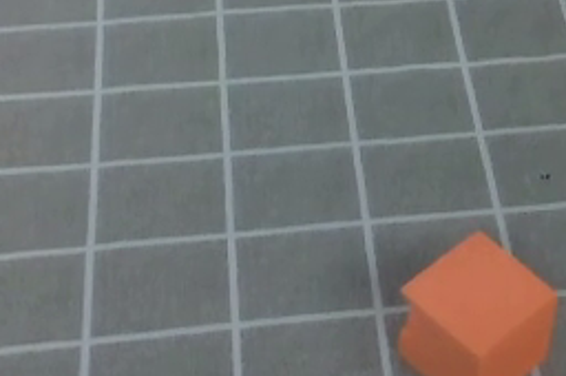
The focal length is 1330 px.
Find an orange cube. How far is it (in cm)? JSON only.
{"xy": [478, 328], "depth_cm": 42.1}
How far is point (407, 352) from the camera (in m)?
0.451
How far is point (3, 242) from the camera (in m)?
0.486
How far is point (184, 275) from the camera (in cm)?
47.8
